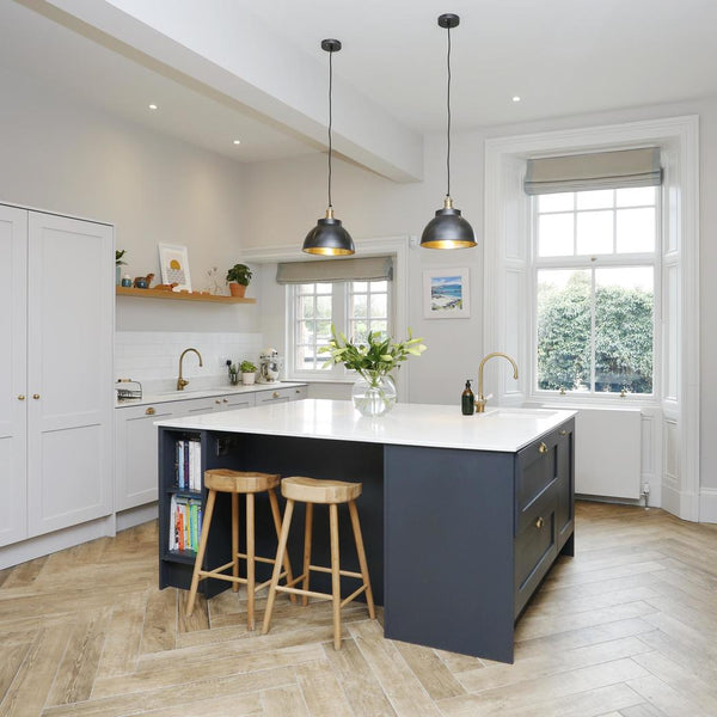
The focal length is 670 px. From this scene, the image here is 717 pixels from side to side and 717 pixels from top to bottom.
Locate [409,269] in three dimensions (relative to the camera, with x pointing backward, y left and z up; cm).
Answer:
(-576, -44, 77)

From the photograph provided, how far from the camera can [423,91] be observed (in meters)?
4.68

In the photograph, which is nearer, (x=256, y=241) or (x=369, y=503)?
(x=369, y=503)

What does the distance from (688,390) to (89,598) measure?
418 cm

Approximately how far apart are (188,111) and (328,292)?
2230 mm

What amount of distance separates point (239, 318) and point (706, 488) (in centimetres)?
435

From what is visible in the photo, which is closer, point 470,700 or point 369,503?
point 470,700

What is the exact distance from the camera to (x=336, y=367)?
664 cm

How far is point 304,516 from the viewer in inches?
135

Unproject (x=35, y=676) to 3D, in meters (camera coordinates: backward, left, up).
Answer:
(-2.57, 1.25, -1.23)

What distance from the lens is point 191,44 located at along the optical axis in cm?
314

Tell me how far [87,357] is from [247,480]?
71.2 inches

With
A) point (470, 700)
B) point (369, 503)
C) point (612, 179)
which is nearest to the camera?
point (470, 700)

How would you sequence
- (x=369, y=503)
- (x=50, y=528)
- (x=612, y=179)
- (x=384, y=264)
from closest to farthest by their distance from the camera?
(x=369, y=503), (x=50, y=528), (x=612, y=179), (x=384, y=264)

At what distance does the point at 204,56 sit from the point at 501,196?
2.94 metres

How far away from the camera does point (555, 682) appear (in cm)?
252

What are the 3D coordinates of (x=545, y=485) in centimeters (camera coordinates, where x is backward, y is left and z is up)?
(-331, -93, -63)

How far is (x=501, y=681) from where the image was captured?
253 centimetres

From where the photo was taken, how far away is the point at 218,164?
6.30 m

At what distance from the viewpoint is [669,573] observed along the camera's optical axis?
12.2ft

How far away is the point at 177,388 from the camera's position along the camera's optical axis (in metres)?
5.78

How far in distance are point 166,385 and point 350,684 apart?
371 centimetres

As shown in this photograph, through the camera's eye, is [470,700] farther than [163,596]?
No
